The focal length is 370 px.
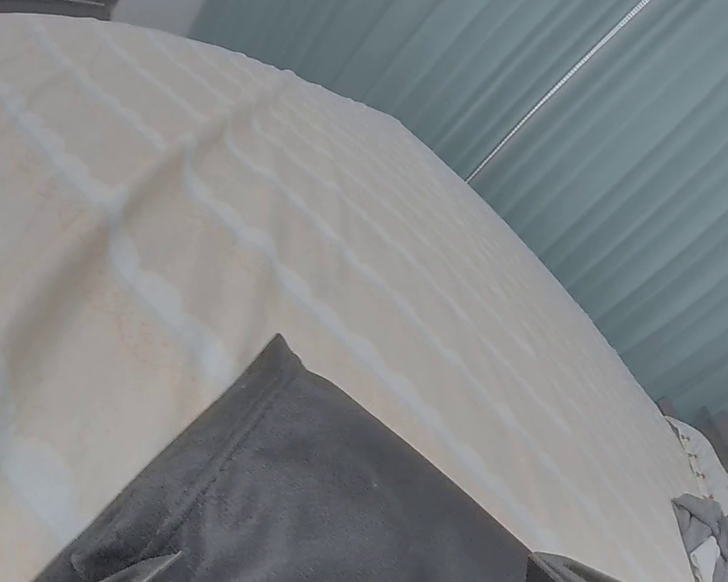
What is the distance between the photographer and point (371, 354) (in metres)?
0.204

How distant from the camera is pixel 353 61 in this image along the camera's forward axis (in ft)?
5.207

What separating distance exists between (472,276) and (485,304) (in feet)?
0.173

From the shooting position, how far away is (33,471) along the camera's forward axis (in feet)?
0.227

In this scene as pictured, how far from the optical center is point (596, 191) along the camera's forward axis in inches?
52.81

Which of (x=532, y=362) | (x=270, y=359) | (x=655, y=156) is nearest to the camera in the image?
(x=270, y=359)

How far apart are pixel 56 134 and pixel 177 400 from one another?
18.0 centimetres

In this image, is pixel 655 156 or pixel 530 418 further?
pixel 655 156

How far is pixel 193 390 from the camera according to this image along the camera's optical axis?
0.397ft

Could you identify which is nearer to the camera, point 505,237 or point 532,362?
point 532,362

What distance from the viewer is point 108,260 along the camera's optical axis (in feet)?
0.447

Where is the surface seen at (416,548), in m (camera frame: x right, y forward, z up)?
(0.021, 0.119, -0.097)

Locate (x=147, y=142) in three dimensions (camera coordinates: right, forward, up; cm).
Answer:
(-13.8, 22.2, 10.3)

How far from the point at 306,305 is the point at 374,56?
169.8 cm

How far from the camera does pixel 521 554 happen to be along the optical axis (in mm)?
148

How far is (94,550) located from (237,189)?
220mm

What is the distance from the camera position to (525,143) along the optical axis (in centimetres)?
140.0

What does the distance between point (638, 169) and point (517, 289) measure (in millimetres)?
1178

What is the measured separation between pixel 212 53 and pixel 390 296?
0.490 m

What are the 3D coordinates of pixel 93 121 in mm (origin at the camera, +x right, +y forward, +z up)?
(-169, 203, 118)

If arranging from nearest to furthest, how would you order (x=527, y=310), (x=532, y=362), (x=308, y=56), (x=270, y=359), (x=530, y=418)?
1. (x=270, y=359)
2. (x=530, y=418)
3. (x=532, y=362)
4. (x=527, y=310)
5. (x=308, y=56)

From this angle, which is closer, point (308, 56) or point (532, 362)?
point (532, 362)

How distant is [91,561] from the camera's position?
2.43 inches
